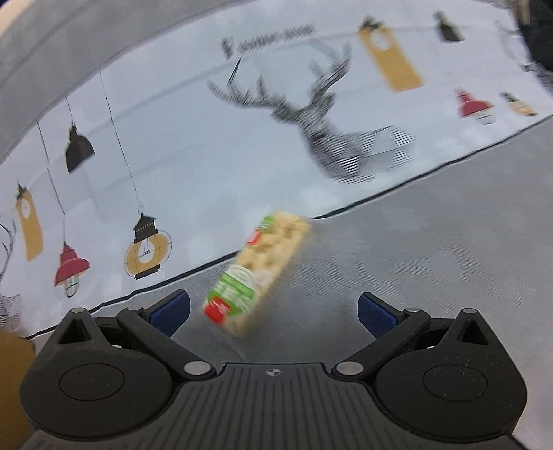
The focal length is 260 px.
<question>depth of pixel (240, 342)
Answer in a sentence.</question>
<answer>In camera coordinates, pixel (240, 342) has a depth of 19.2 cm.</answer>
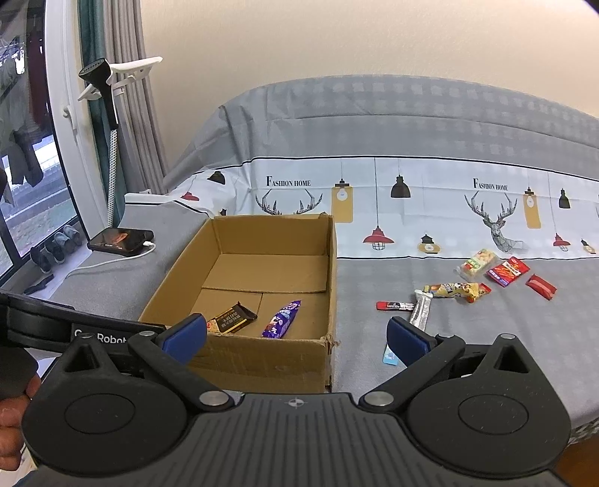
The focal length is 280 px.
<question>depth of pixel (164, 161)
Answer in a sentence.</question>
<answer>In camera coordinates, pixel (164, 161) has a depth of 114.5 cm.</answer>
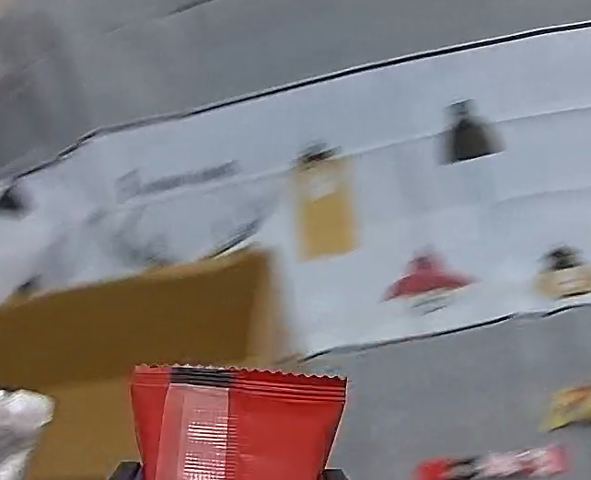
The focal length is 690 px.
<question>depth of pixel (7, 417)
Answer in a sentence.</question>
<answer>In camera coordinates, pixel (7, 417) has a depth of 22.0 cm.</answer>
